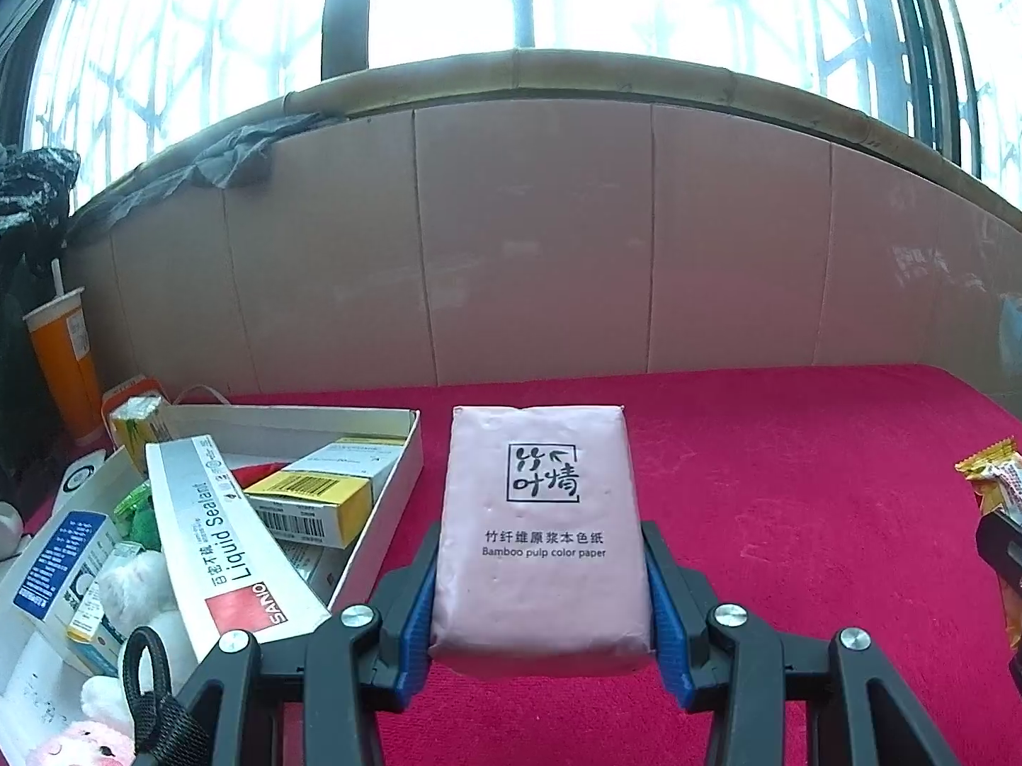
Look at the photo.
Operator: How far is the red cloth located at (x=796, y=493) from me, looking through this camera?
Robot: I'd say 230 mm.
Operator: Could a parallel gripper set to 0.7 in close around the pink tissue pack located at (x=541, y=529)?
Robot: nope
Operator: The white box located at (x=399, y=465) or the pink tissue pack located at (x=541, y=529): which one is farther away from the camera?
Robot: The farther one is the white box.
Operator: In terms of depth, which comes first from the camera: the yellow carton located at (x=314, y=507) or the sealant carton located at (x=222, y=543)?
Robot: The sealant carton.
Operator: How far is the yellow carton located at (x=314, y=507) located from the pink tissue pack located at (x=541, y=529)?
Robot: About 113 mm.
